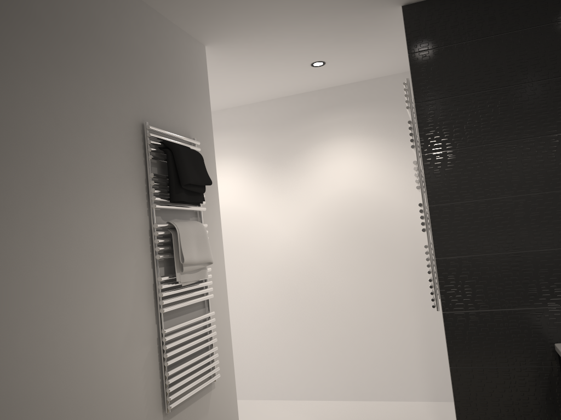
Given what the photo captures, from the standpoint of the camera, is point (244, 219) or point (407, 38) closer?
point (407, 38)

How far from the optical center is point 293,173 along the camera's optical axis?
13.5 feet

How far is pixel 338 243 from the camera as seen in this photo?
12.9 ft

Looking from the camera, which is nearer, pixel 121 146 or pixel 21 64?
pixel 21 64

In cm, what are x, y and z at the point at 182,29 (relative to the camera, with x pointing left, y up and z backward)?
(55, 92, -271)

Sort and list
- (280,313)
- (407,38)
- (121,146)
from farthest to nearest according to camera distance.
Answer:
(280,313), (407,38), (121,146)

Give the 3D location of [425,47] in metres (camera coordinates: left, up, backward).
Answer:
(-0.79, 0.80, -2.63)

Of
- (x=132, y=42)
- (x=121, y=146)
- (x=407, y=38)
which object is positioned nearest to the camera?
(x=121, y=146)

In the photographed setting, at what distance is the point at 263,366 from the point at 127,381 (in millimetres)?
2340

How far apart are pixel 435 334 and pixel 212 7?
2.77m

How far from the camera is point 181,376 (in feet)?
7.16

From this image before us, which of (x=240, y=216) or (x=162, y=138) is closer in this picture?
(x=162, y=138)

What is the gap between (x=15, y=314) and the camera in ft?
4.81

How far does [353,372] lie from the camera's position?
384 centimetres

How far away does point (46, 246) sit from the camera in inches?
63.6

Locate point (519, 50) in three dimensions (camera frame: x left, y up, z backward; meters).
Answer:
(-1.22, 0.73, -2.48)

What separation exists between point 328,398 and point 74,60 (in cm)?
318

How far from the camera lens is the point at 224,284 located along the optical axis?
280 centimetres

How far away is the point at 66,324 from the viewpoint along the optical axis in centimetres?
165

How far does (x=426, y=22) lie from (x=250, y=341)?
2854mm

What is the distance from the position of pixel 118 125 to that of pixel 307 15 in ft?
4.15

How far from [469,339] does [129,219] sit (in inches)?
70.0

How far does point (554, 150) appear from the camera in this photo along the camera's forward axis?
7.87ft
